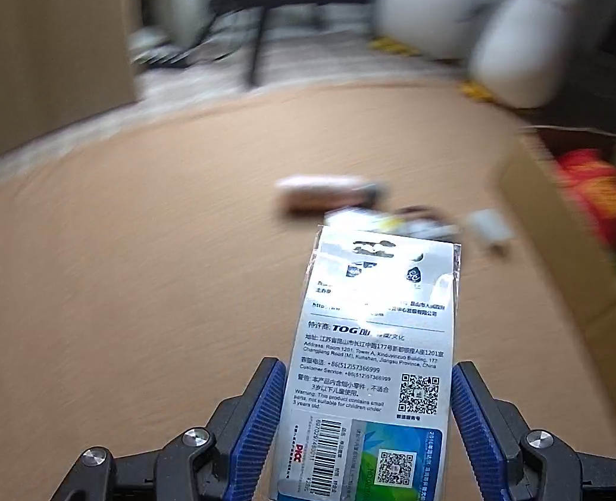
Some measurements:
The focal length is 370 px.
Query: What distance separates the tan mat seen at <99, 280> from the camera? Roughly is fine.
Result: 212 mm
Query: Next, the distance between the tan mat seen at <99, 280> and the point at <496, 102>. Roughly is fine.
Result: 441 mm
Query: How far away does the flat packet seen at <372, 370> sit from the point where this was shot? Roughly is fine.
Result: 115 mm
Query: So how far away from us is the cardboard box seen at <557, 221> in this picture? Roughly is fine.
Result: 215 mm
